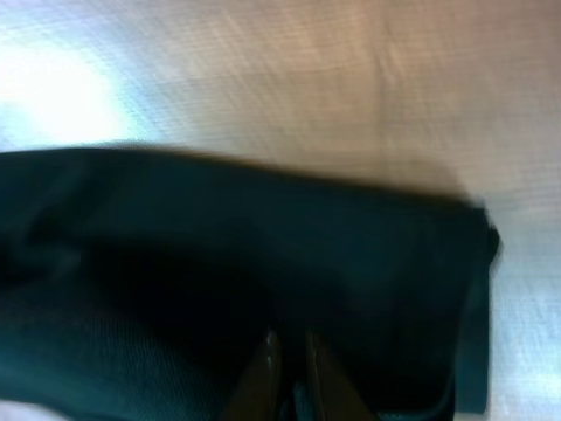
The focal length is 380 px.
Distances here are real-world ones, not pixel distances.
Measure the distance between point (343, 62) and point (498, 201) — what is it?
3.51 inches

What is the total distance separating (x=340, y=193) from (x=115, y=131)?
4.28 inches

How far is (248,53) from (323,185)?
0.212ft

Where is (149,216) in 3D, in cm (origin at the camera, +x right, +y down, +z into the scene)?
(-6.2, 0.3, 18.4)

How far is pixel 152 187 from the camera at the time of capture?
181 mm

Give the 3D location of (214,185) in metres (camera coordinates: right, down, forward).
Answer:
(-0.030, -0.012, 0.176)

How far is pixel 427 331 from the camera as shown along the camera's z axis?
170 mm

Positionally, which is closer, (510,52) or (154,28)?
(510,52)

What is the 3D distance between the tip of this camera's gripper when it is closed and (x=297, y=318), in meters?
0.085

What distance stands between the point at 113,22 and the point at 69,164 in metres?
0.068

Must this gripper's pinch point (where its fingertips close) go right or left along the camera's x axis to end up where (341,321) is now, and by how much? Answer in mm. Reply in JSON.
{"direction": "right", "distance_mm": 23}

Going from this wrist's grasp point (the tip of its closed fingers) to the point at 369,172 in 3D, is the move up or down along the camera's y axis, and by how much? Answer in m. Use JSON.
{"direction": "up", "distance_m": 0.051}

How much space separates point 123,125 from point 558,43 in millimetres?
186

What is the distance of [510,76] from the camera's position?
14.5cm

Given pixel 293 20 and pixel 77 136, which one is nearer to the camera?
pixel 293 20

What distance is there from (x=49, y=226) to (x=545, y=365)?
24.9cm

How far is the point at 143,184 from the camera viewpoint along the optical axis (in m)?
0.182

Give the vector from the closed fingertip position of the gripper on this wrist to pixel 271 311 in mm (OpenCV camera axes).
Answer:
(-9, 13, 85)

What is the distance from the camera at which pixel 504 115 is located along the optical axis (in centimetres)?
14.9

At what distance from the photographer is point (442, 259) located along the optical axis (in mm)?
164

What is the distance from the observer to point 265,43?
0.521 feet

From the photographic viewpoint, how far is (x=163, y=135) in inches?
6.97

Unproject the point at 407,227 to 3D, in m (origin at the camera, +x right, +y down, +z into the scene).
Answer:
(0.056, 0.007, 0.164)

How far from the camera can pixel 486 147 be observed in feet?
0.504
